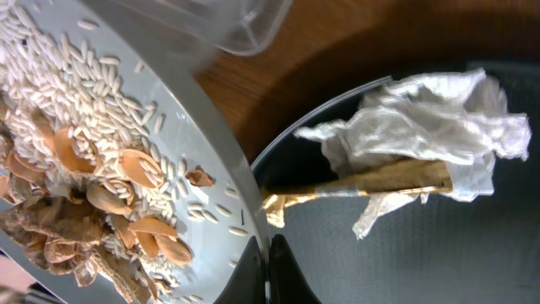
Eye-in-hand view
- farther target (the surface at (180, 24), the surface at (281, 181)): surface at (281, 181)
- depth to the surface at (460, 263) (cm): 25.9
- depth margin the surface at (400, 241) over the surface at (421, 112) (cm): 8.3
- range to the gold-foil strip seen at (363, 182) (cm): 19.1
